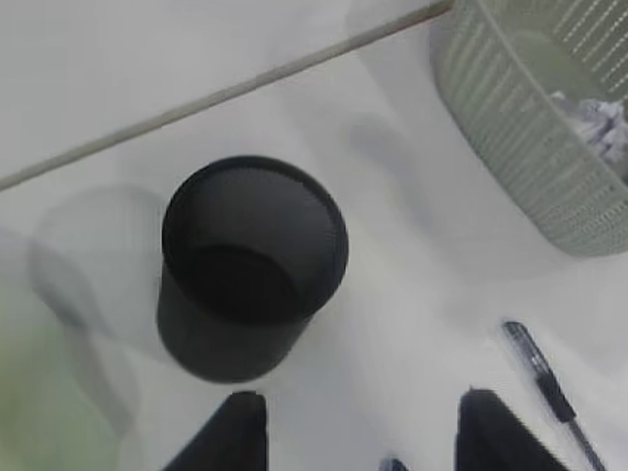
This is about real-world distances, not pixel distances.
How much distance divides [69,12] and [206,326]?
252 mm

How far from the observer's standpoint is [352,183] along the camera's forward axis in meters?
0.461

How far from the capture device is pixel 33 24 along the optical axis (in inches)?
17.69

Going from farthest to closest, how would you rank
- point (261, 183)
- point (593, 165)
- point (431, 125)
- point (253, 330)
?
point (431, 125) > point (593, 165) > point (261, 183) > point (253, 330)

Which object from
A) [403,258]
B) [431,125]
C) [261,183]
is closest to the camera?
[261,183]

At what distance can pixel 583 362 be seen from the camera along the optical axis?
17.57 inches

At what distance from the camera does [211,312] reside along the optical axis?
299 millimetres

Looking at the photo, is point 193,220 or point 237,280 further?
point 237,280

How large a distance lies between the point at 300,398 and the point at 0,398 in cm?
14.7

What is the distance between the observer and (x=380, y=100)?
0.493m

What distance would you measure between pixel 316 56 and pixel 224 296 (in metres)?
0.189

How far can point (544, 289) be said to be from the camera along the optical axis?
0.462m

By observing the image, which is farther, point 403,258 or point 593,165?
point 403,258

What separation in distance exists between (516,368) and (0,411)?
0.283m

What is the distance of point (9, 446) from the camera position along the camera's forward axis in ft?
1.125

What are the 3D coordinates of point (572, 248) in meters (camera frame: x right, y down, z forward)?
(0.168, 0.008, 0.464)

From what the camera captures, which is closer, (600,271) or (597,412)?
(597,412)

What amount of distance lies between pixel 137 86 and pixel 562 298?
0.982ft

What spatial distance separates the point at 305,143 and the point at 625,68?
24.7 cm

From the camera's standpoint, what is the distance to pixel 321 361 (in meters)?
0.407

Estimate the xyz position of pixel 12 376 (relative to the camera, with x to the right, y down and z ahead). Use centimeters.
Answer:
(-13.7, 6.4, 33.7)

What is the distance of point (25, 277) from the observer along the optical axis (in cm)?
38.7

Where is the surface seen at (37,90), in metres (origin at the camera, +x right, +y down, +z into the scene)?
(-0.159, -0.084, 0.432)
